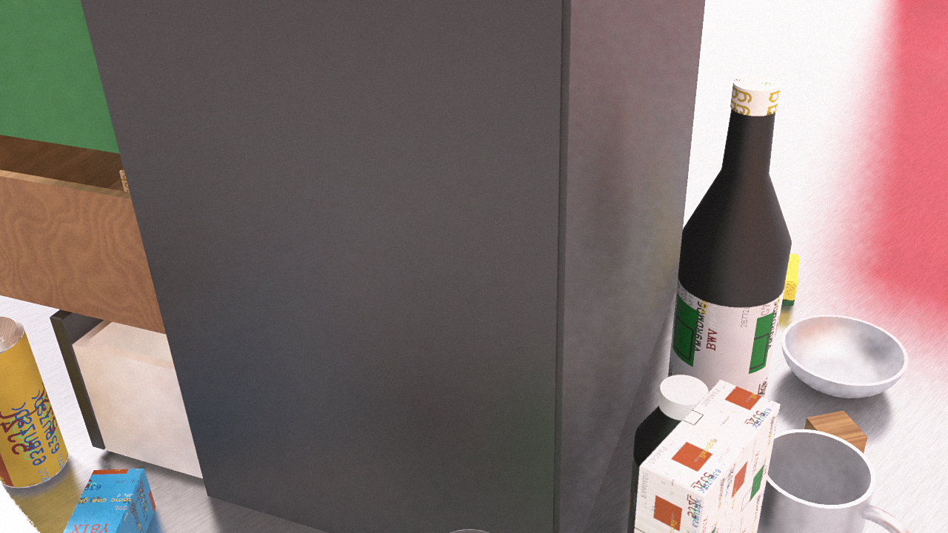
Which lies at the greater depth: the bowl seen at (843, 355) or the bottle seen at (735, 255)?
the bowl
Which lies at the greater depth: point (251, 216) or point (723, 249)?
point (723, 249)
Which lies at the greater depth: point (372, 419) or point (38, 306)?
point (38, 306)
